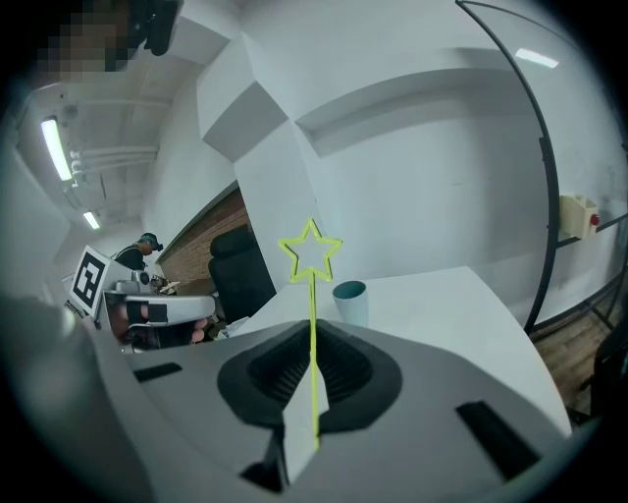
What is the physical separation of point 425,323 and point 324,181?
2.143ft

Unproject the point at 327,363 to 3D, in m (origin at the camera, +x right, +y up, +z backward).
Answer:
(0.009, -0.077, -0.085)

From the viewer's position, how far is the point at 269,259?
772mm

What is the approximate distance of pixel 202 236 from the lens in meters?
1.416

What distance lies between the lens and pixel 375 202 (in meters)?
0.623

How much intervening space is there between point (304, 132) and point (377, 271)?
0.758 m

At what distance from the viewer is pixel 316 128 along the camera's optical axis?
23.57 inches

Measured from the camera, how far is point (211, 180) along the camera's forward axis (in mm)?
876

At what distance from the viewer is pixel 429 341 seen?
23.1 cm

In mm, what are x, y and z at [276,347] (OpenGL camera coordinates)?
(-20, -52, -69)

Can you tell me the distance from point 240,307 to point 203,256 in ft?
3.595

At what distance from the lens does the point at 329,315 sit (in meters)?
0.428

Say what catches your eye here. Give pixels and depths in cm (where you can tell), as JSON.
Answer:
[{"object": "yellow star stick", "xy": [311, 284]}, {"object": "cup", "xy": [350, 301], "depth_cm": 28.7}]

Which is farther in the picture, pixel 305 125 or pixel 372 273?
pixel 372 273

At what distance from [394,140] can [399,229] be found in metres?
0.388

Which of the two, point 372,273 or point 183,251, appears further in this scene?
point 183,251

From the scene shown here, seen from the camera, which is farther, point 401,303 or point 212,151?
point 212,151

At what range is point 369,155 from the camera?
0.566 m
